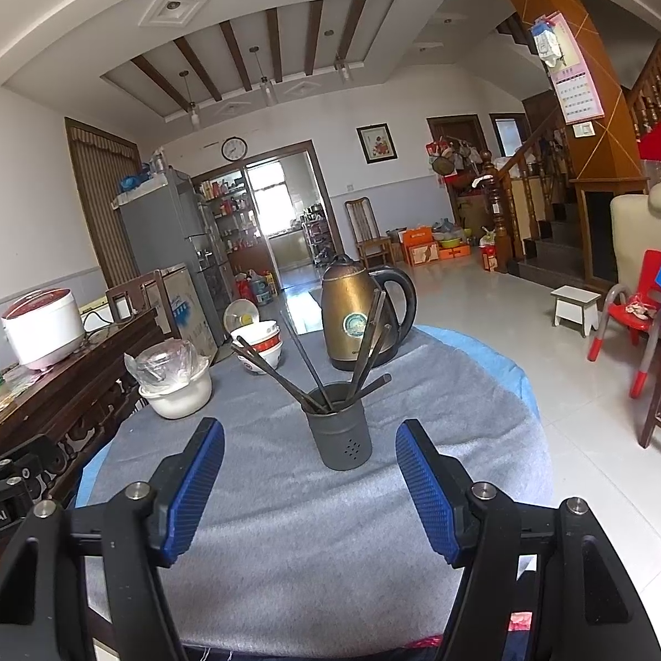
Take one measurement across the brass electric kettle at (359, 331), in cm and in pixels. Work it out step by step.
True size ≈ 21.9 cm
Endpoints: (350, 370), (375, 268)
Apparent size = √((375 - 350)² + (370 - 268)²) = 105 px
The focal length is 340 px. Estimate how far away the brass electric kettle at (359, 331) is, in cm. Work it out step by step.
Depth = focal length × true size / apparent size = 340 × 21.9 / 105 = 70.9 cm
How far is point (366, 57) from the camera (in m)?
3.066
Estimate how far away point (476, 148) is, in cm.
436.7
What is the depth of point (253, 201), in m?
4.622
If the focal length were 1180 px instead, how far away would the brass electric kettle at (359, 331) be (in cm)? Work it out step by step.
Depth = focal length × true size / apparent size = 1180 × 21.9 / 105 = 246.1 cm
